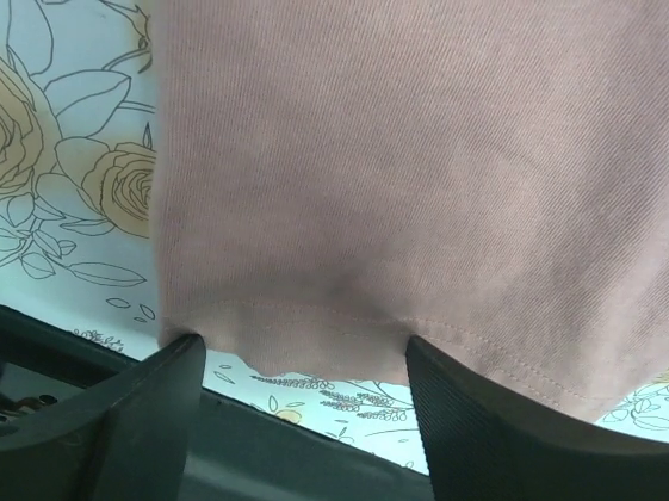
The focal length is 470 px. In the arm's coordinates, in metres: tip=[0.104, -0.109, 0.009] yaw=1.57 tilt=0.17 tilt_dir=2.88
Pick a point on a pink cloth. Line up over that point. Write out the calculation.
Pink cloth: at (464, 173)
Where the gripper would land: (301, 347)
Error right in the picture ≈ 0.038 m
Error up in the picture ≈ 0.061 m
Picture right, in the arm's axes = (cos(yaw), sin(yaw)) = (cos(1.57), sin(1.57)) = (0.001, 1.000)
Picture up, in the arm's axes = (-sin(yaw), cos(yaw)) = (-1.000, 0.001)
Move = error right * picture right + error up * picture up = 0.038 * (0.001, 1.000) + 0.061 * (-1.000, 0.001) = (-0.061, 0.038) m
New position = tip + move = (0.104, -0.109) + (-0.061, 0.038) = (0.043, -0.071) m
Length of the move = sqrt((-0.061)^2 + 0.038^2) = 0.072 m
Lined up to begin with (within 0.02 m)? 0.072 >= 0.02, so no
